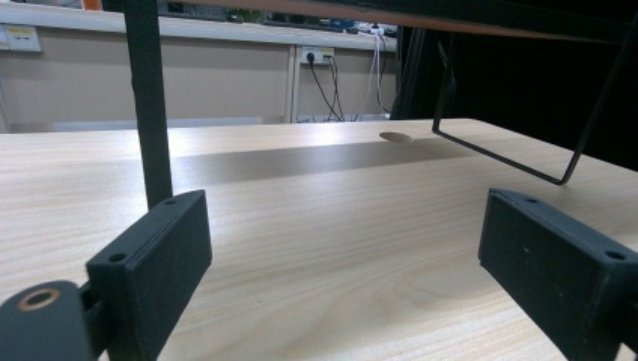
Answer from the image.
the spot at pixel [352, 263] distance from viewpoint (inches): 8.0
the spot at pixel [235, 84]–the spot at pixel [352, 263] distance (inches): 51.4
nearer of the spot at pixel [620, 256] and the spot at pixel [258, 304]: spot at pixel [620, 256]
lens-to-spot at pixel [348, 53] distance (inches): 60.3
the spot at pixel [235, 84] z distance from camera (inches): 54.0
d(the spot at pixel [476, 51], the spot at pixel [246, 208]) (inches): 49.5
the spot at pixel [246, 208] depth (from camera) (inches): 10.0
